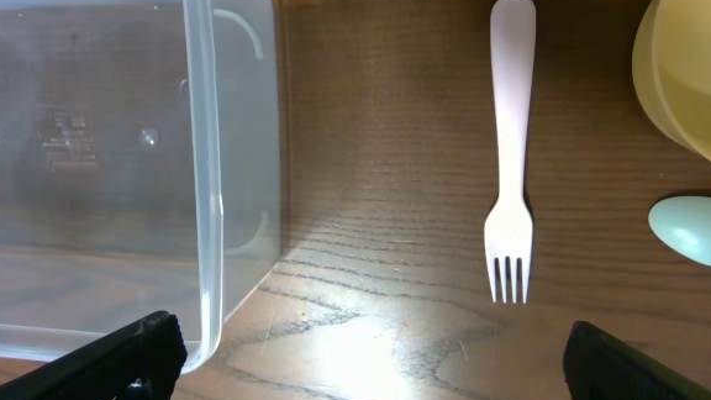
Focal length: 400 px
Next, the distance between point 464,396 and point 242,294. Give it in inches. -> 6.0 inches
How do point 696,99 and point 464,396 compare, which is closer to the camera? -> point 696,99
If I'm looking through this camera, how far away is point 345,314 in inches? -> 9.8 inches
For this image, determine the depth of point 659,50. Give it in inches. -> 7.5 inches
What depth would a depth sensor at the camera report for point 242,294 in inches? -> 10.3 inches
What's the camera's distance to point 358,284 in inches? -> 9.6 inches
How far does point 322,131 lie from the point of view of this shot in inches? -> 9.2 inches
